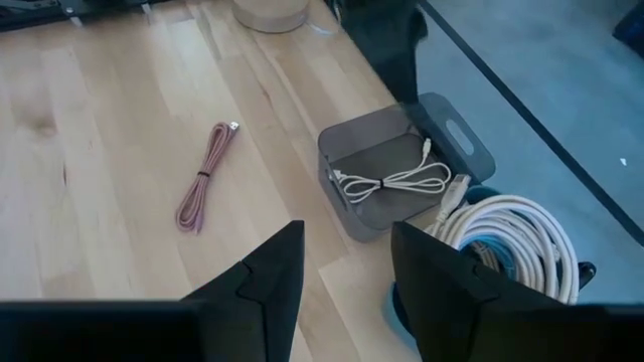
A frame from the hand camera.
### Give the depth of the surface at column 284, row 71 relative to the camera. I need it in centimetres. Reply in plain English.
53cm from the camera.

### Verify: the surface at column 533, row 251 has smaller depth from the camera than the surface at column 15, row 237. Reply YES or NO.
YES

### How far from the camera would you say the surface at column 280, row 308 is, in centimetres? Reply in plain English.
About 7cm.

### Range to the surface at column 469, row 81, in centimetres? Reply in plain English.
174cm.

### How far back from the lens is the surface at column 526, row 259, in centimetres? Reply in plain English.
About 32cm from the camera.

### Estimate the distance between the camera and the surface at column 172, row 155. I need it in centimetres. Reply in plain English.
44cm or so.

